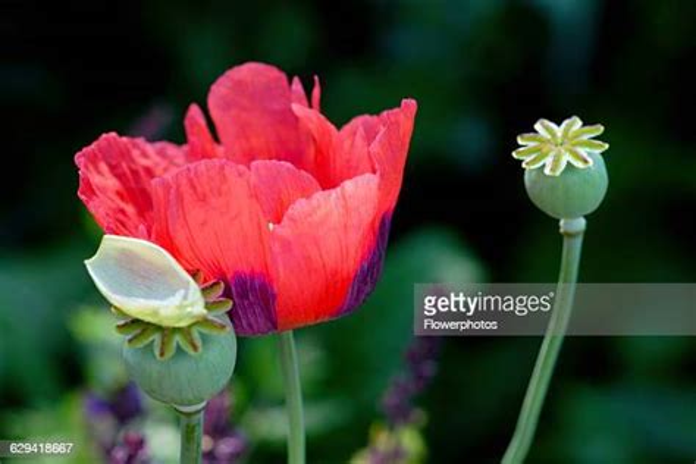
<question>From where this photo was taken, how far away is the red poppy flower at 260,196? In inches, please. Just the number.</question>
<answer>24.3</answer>
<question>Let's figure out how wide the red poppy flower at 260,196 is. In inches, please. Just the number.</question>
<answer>3.2</answer>
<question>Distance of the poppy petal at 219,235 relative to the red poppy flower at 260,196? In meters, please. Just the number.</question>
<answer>0.025</answer>
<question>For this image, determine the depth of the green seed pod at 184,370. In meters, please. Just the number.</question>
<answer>0.548</answer>
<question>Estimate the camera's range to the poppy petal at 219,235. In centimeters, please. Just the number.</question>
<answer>59.7</answer>
